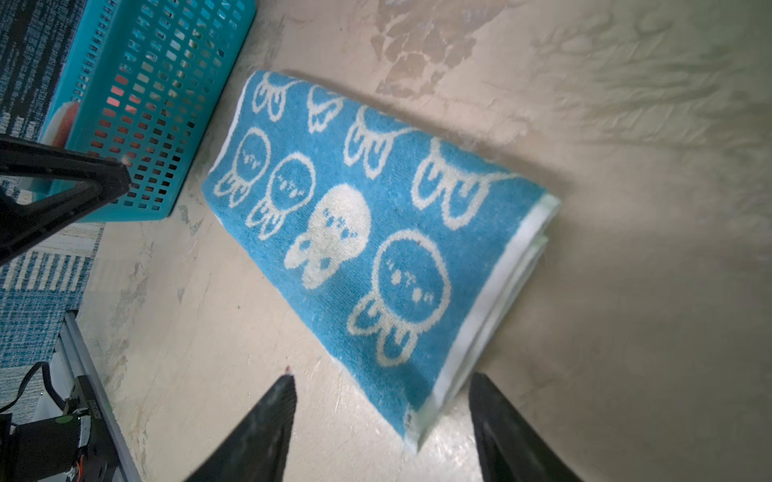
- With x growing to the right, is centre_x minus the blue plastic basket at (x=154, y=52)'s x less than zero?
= no
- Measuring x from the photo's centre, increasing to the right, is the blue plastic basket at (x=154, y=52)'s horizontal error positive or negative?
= negative
